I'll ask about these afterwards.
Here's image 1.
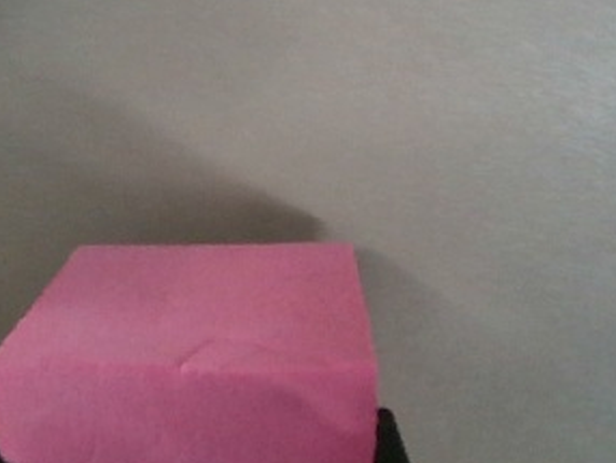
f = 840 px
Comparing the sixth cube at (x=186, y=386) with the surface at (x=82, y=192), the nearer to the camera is the sixth cube at (x=186, y=386).
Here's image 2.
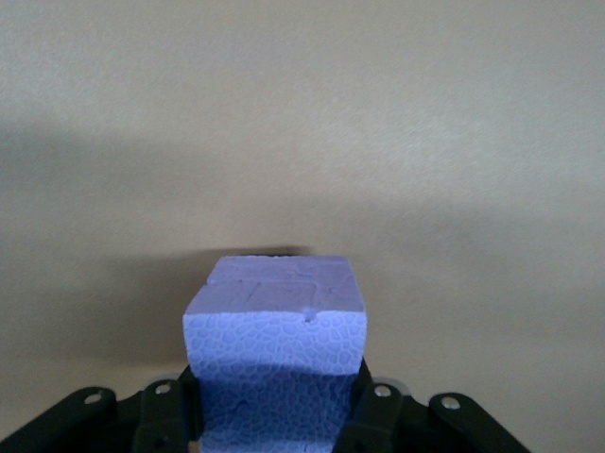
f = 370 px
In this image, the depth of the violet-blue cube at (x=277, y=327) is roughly 12cm.
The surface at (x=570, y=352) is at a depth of 24cm.
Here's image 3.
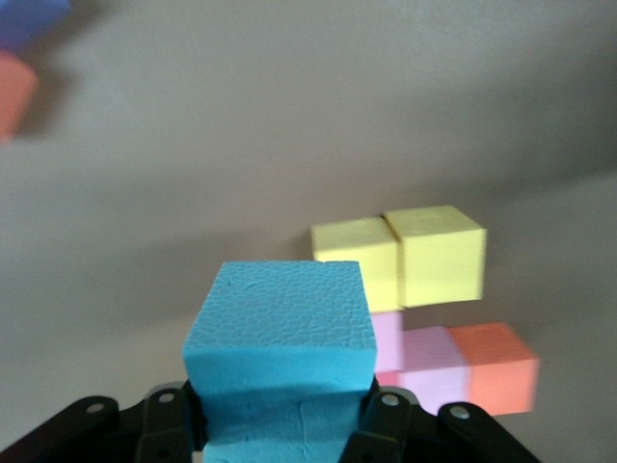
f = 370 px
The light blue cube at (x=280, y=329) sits 12cm from the camera.
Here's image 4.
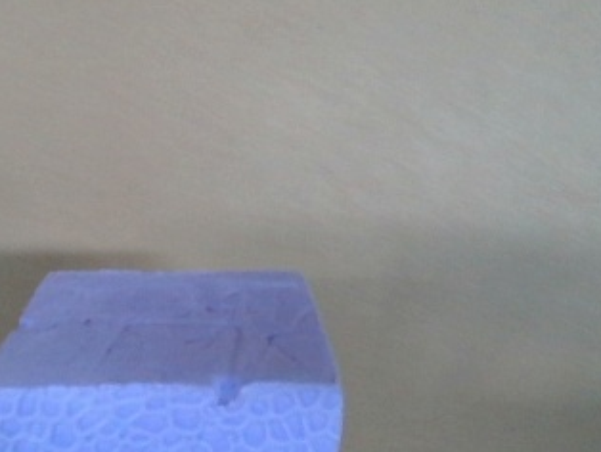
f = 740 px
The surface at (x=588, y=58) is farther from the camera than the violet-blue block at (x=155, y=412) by 15cm.
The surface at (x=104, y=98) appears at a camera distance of 22cm.
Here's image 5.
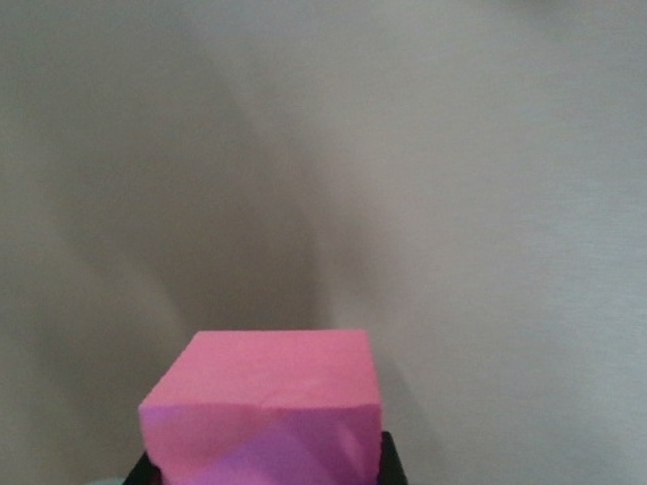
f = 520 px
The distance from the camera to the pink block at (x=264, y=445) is 12cm.
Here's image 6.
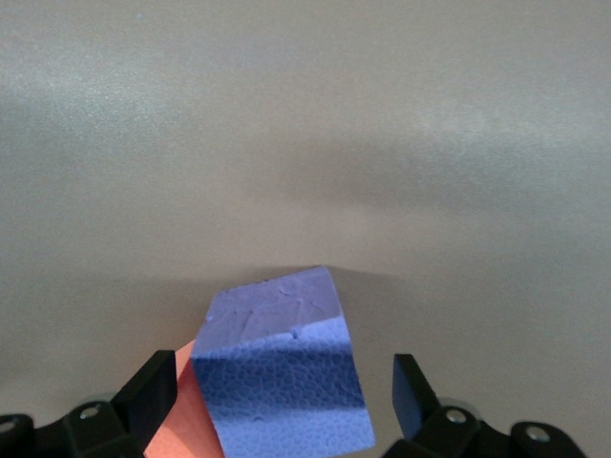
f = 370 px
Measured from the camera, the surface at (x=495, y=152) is 18cm away.
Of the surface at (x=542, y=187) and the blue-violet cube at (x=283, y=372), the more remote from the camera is the surface at (x=542, y=187).
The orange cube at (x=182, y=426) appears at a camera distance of 14cm.
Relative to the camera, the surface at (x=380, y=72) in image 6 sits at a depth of 17cm.
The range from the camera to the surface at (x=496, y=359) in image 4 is 27cm.
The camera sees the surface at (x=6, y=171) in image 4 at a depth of 22cm.
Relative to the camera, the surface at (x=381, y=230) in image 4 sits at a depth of 25cm.
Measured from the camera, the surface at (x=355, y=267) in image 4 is 25cm away.
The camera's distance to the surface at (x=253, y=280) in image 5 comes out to 23cm.
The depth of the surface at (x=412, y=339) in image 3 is 36cm.
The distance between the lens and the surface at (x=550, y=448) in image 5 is 22cm.
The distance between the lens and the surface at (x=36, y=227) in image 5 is 25cm.
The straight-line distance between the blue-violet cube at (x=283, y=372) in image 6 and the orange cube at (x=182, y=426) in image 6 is 5cm.
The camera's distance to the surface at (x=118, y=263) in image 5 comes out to 24cm.
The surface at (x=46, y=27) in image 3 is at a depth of 26cm.
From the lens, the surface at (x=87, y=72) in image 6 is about 16cm away.
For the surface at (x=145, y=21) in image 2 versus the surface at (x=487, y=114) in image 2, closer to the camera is the surface at (x=145, y=21) in image 2.
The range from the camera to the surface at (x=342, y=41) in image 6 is 17cm.
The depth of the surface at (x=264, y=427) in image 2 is 13cm.
